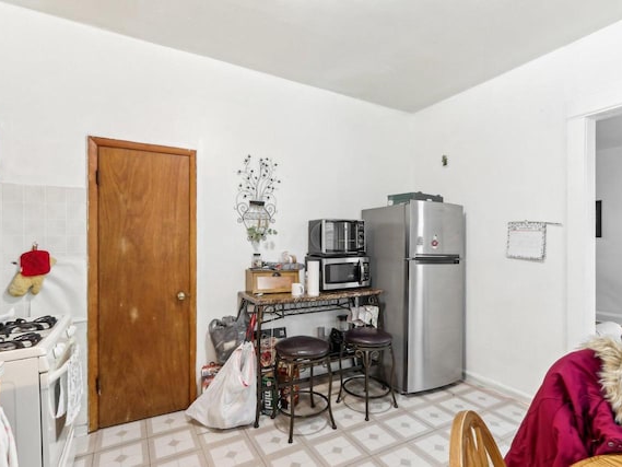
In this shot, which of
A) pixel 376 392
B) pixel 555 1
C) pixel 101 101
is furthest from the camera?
pixel 376 392

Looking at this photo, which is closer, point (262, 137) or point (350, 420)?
point (350, 420)

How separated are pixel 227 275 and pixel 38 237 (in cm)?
128

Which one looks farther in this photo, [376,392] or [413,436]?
[376,392]

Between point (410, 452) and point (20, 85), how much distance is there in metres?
3.45

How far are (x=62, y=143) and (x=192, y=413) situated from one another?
6.91 ft

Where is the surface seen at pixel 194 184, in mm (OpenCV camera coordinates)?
(-935, -395, 2713)

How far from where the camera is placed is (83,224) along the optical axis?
2.37 m

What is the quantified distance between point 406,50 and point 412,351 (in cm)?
247

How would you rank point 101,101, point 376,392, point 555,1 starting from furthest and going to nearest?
point 376,392 > point 101,101 > point 555,1

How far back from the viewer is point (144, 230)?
2.56 metres

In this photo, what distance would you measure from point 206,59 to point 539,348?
3.58 meters

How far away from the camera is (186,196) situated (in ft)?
8.84

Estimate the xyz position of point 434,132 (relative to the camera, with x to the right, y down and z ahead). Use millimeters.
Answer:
(1351, -1100, 3637)

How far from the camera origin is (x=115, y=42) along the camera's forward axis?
2.49 m

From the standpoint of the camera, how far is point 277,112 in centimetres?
310

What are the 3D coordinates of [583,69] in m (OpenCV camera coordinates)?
(2.01, -1.21, 2.43)

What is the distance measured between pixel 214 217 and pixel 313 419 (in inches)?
69.2

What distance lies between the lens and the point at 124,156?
2.50 metres

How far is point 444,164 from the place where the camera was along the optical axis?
3.50 m

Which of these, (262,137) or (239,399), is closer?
(239,399)

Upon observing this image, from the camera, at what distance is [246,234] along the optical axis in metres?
2.92

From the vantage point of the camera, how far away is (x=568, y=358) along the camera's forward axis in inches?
49.8
